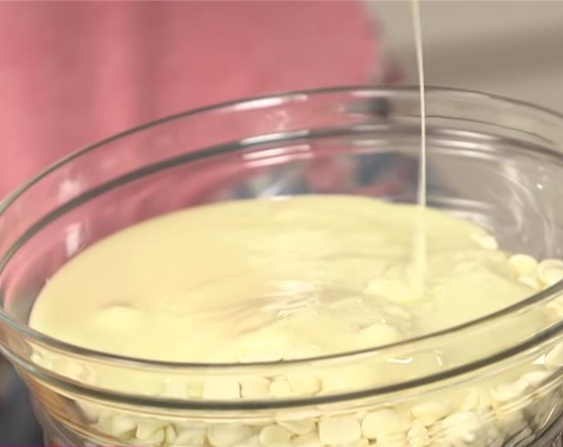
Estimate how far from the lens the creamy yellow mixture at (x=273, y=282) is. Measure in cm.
That's 48.4 cm.

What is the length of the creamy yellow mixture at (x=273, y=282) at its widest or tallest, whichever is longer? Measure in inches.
Estimated 5.9 in.

